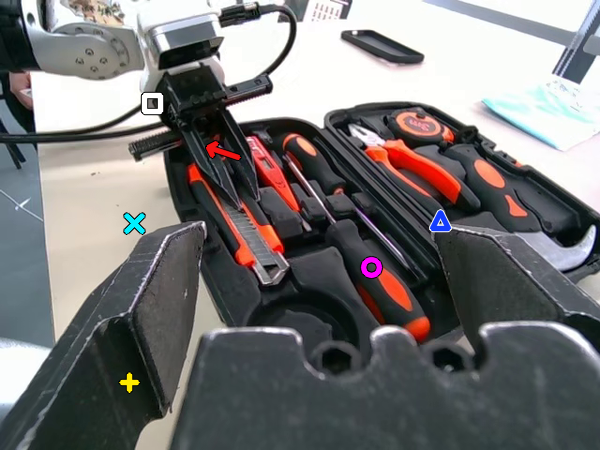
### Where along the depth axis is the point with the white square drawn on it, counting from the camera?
10.4 inches.

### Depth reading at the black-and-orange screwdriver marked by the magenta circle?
8.5 inches.

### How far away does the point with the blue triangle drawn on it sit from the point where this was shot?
10.2 inches.

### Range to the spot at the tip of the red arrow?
10.0 inches.

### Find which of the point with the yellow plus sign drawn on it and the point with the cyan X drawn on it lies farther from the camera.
The point with the cyan X drawn on it.

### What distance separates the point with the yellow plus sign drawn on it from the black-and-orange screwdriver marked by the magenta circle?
6.7 inches.

